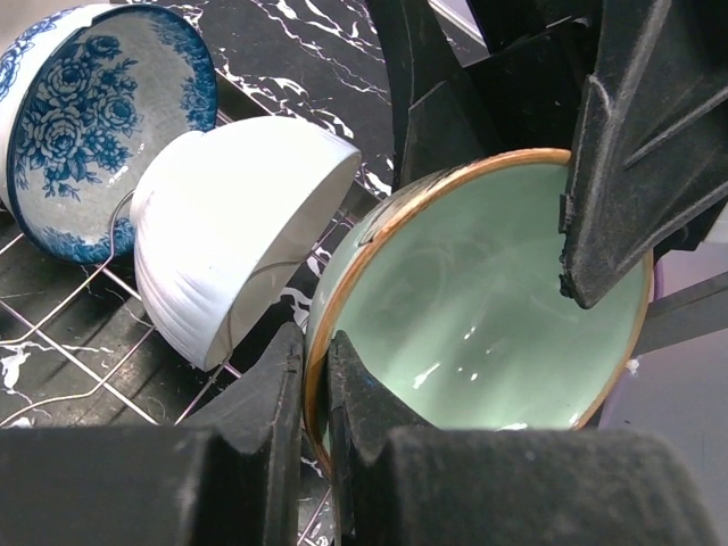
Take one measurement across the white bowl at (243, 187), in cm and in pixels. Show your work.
Physical size ≈ 9.6 cm
Edge pixels: (154, 322), (289, 118)
Size in the image = sqrt((289 - 154)^2 + (322 - 118)^2) = 245 px
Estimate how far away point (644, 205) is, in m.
0.124
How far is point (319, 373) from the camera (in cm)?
12.3
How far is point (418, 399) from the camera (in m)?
0.173
